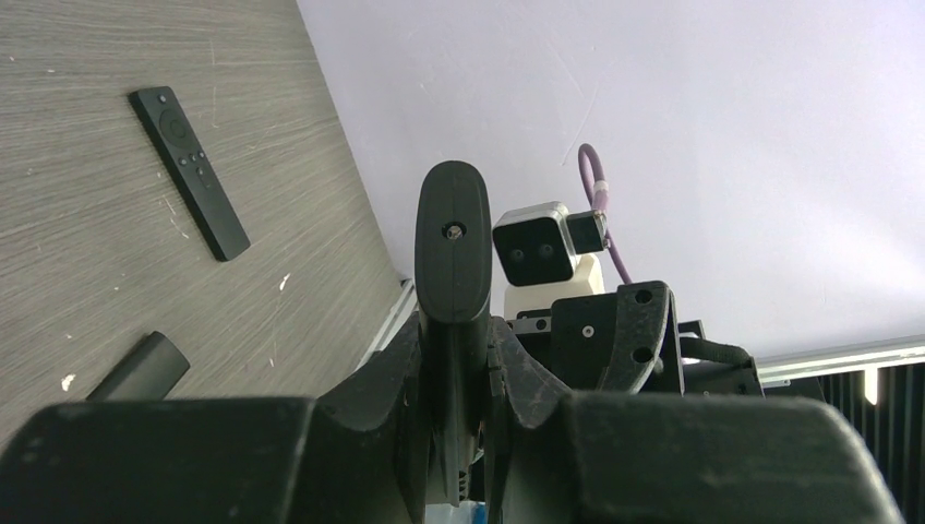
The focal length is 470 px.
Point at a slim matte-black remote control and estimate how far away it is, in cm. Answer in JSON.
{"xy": [155, 103], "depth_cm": 37.3}
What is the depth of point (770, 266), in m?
0.75
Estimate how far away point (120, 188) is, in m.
0.34
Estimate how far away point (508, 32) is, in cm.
66.4
